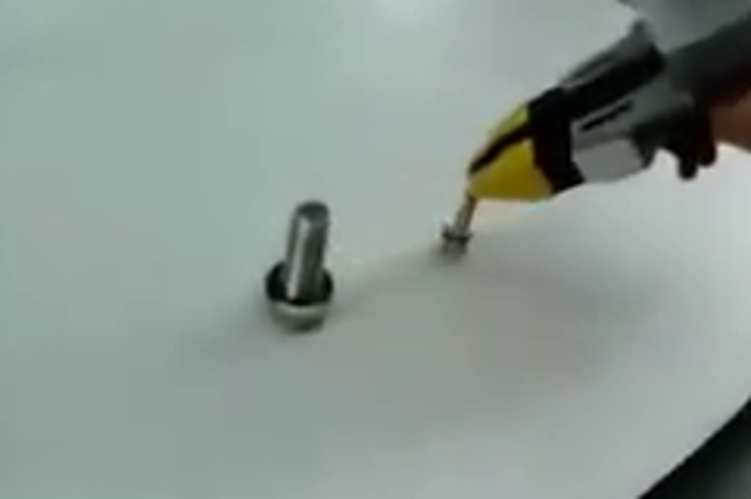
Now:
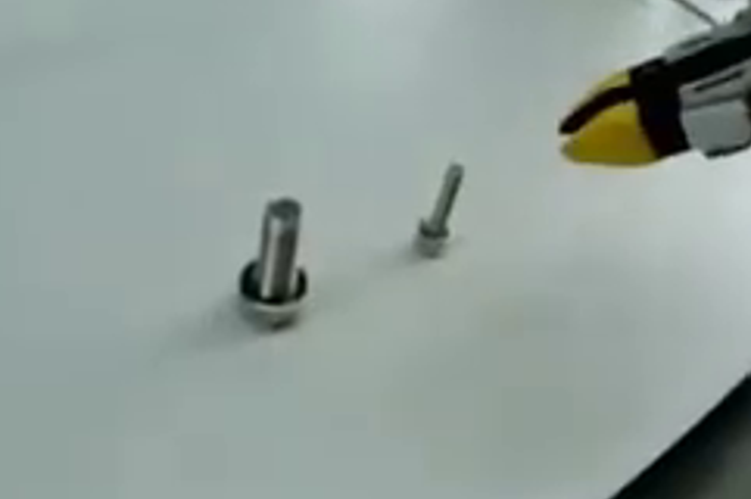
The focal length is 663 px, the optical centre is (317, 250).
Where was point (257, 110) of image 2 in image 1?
[280, 112]
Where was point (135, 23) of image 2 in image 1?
[159, 23]
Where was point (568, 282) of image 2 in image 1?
[588, 288]
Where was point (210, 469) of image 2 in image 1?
[229, 468]
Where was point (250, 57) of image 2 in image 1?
[274, 59]
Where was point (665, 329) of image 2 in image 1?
[683, 336]
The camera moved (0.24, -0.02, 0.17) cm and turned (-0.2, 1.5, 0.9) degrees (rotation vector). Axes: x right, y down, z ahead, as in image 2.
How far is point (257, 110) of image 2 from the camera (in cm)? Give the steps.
Match in image 1: (280, 112)
Lens distortion: small
With the camera's turn undone = (280, 112) rotated by (0.2, -1.5, -0.9) degrees = (260, 110)
Disparity in x = 260 - 257 = 3 px, too small to triangulate
Depth by eye ~ 46.8 cm
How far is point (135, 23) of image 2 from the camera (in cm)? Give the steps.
Match in image 1: (159, 23)
Lens distortion: too large to triangulate
Depth by eye ~ 54.2 cm
